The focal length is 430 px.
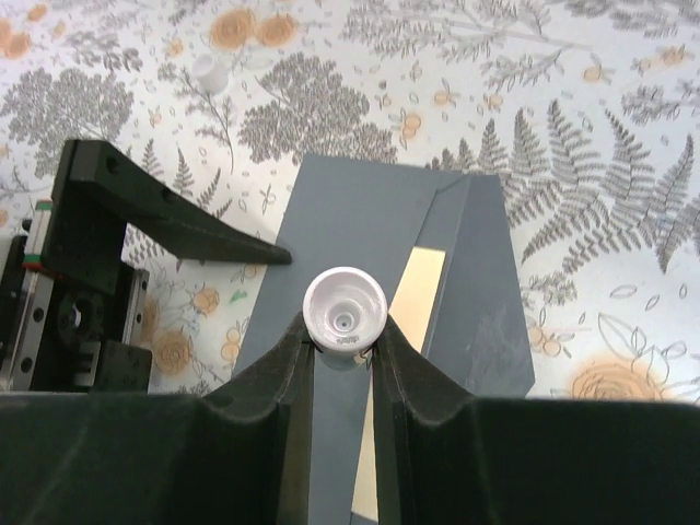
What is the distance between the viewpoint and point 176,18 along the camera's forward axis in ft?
1.188

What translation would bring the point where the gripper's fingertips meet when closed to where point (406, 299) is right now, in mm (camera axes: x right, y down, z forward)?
(33, -1, 94)

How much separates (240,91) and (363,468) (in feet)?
0.890

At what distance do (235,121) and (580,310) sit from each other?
0.257 meters

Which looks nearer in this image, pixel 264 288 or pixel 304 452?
pixel 304 452

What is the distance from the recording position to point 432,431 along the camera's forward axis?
1.87 inches

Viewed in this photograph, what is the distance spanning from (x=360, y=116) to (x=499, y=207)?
0.111 metres

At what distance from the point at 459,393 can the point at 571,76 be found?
0.813ft

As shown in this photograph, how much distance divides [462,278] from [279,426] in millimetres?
185

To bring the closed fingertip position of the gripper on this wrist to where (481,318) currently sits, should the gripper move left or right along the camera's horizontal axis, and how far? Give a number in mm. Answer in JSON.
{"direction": "right", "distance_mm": 72}

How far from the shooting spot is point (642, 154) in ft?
0.762

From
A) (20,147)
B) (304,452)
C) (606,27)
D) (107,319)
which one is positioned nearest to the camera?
(304,452)

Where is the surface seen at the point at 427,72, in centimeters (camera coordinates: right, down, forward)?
(5.1, -12.8, 28.2)

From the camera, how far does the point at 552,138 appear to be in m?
0.248

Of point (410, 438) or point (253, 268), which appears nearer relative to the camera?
point (410, 438)

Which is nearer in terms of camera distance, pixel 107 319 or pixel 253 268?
pixel 107 319

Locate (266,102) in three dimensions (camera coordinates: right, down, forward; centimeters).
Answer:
(-6.1, -12.0, 31.1)

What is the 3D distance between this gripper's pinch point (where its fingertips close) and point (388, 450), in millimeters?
61

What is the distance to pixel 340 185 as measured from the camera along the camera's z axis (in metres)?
0.276

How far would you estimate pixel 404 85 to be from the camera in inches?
11.18

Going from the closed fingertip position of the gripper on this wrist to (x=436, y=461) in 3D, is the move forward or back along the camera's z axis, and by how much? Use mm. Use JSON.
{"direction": "back", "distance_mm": 101}

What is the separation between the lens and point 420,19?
0.970 feet

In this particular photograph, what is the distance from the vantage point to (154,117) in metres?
0.336

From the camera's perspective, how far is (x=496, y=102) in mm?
264

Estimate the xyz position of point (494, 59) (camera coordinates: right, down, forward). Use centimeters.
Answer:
(9.2, -13.2, 27.2)

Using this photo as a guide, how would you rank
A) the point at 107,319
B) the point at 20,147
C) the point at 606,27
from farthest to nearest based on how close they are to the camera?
the point at 20,147 > the point at 606,27 > the point at 107,319
